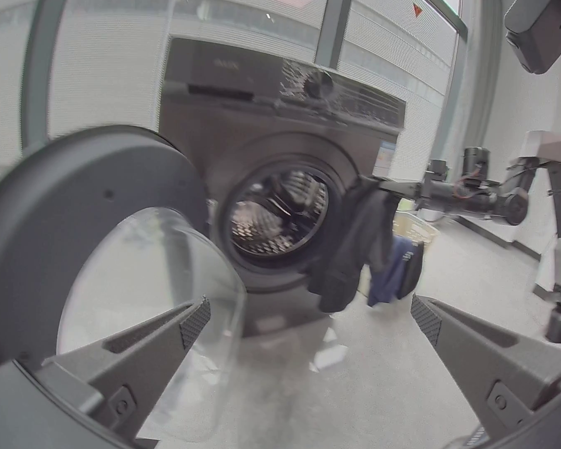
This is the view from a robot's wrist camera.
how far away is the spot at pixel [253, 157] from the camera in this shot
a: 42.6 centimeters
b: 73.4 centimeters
a
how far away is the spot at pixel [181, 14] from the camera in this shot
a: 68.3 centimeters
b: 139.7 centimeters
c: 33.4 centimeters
a
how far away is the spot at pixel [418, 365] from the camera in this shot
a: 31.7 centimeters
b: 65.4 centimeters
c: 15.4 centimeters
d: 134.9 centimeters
b
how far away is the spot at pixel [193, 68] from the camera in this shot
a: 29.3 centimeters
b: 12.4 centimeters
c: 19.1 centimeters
a
